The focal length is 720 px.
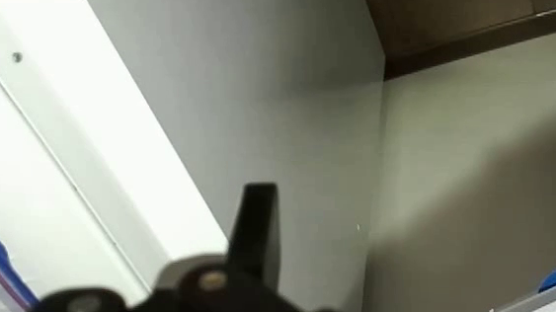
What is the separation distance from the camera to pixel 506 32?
183.2cm

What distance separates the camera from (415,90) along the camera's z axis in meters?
1.79

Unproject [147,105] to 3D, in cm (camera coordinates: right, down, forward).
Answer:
(-12.0, -4.8, 68.8)

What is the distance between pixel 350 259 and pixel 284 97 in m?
0.29

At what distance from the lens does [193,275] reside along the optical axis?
11.7 centimetres

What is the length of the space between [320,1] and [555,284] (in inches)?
34.54

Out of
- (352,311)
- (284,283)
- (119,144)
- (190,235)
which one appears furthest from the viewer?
(352,311)

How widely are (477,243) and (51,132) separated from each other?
2.751ft

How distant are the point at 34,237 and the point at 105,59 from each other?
0.644 feet

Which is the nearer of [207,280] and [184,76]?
[207,280]

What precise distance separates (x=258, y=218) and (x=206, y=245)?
0.66m

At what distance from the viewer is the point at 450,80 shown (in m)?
1.76

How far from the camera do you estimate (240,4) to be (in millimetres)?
973

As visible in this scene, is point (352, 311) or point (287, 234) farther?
point (352, 311)

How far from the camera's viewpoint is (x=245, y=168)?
0.86 m

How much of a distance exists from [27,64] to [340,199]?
2.084 feet

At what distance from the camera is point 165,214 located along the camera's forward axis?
0.77 metres

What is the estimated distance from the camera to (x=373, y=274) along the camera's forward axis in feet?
4.31

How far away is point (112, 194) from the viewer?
743 millimetres

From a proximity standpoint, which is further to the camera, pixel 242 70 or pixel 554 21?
pixel 554 21

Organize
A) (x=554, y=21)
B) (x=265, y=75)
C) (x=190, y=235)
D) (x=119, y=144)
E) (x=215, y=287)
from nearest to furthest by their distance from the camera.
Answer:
(x=215, y=287), (x=119, y=144), (x=190, y=235), (x=265, y=75), (x=554, y=21)

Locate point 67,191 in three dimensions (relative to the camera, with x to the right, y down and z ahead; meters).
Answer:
(-0.193, 0.032, 0.692)

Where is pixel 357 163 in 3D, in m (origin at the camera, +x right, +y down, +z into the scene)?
(0.149, 0.014, 1.351)
